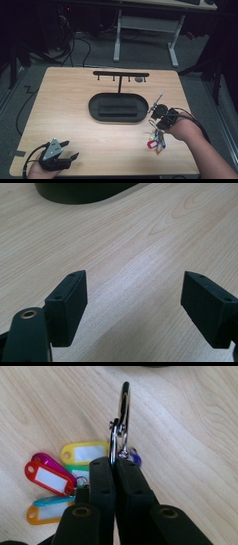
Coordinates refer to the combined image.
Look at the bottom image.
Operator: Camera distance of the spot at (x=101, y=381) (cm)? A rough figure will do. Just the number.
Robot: 21
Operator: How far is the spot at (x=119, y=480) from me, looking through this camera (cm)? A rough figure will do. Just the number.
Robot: 9
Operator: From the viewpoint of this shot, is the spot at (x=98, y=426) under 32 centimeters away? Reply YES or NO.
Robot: YES
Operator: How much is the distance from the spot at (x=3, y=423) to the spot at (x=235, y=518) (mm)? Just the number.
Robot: 266
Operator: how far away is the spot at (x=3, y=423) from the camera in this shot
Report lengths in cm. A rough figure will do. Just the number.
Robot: 19
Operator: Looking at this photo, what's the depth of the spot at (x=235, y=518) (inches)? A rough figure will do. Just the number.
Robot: 11
